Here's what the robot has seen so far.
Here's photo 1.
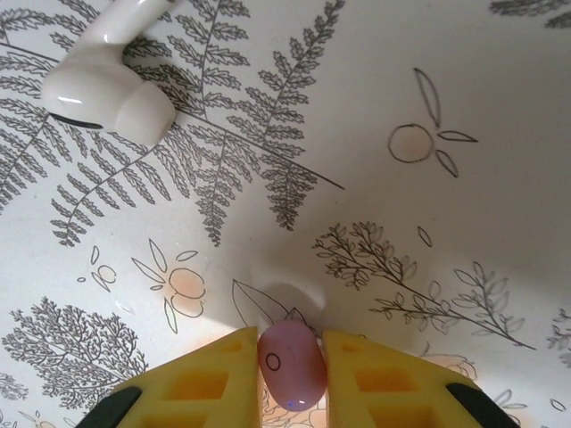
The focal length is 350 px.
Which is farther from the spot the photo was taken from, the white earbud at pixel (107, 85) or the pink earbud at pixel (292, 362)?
The pink earbud.
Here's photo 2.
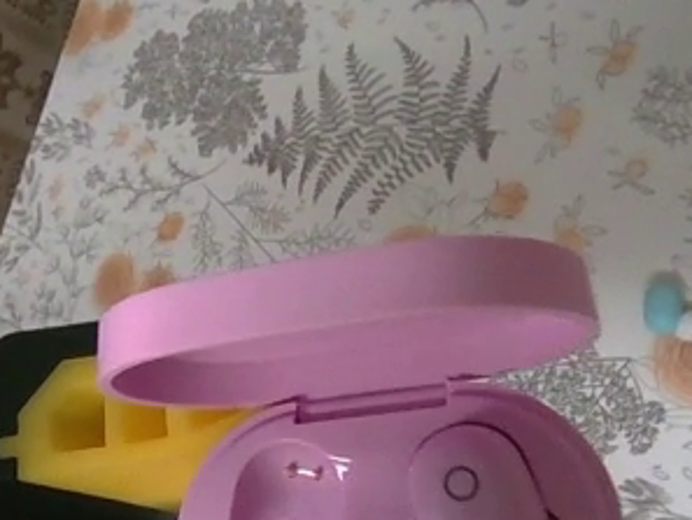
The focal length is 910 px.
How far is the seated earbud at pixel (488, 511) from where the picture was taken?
Approximately 4.3 inches.
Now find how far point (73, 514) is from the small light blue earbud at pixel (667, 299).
Approximately 11.6 inches.
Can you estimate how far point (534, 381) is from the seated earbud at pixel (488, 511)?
Approximately 12.3 inches.
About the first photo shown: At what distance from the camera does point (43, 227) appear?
Approximately 3.8 inches.
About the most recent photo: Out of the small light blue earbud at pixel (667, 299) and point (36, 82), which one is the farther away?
Point (36, 82).
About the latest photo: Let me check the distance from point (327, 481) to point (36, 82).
Approximately 28.0 inches.
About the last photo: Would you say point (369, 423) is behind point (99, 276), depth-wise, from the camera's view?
No.
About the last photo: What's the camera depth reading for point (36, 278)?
Approximately 24.9 inches.
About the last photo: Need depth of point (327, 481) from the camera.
Approximately 4.9 inches.
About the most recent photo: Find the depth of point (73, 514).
Approximately 6.4 inches.
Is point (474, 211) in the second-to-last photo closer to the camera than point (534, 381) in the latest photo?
Yes.
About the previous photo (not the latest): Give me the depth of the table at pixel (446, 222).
Approximately 2.9 inches.
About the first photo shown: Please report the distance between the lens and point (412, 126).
Approximately 2.6 inches.
